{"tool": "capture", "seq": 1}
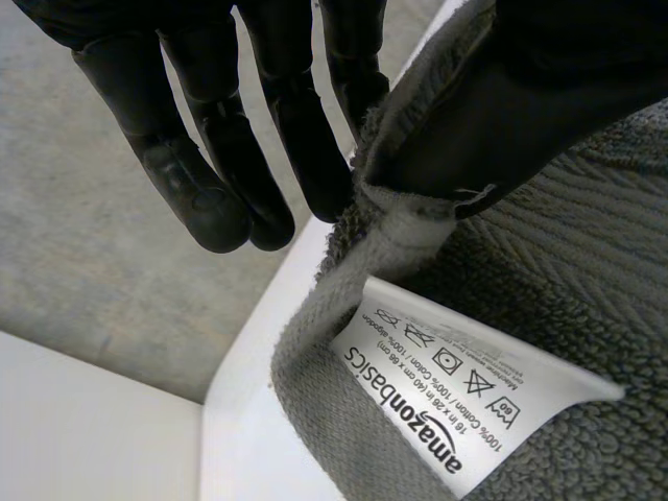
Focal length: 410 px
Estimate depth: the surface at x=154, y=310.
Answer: 50.0cm
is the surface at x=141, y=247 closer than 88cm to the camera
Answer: Yes
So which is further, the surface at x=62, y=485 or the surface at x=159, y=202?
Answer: The surface at x=159, y=202
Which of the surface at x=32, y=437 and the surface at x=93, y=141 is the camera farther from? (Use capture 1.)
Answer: The surface at x=93, y=141
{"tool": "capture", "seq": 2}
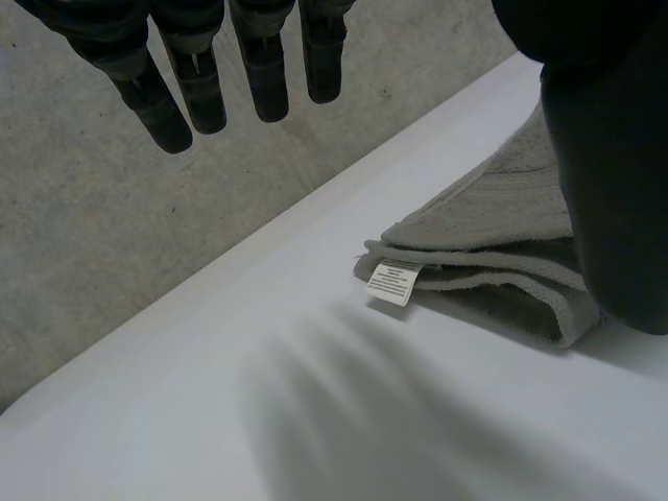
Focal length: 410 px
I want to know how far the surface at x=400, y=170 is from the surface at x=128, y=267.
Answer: 42.3cm
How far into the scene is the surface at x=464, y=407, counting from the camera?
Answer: 17.9cm
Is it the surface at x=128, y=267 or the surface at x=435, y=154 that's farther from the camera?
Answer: The surface at x=128, y=267
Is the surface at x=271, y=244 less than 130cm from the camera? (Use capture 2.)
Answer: Yes
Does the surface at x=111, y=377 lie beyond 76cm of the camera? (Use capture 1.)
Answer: No
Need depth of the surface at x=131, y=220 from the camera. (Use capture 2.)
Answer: 60.2cm
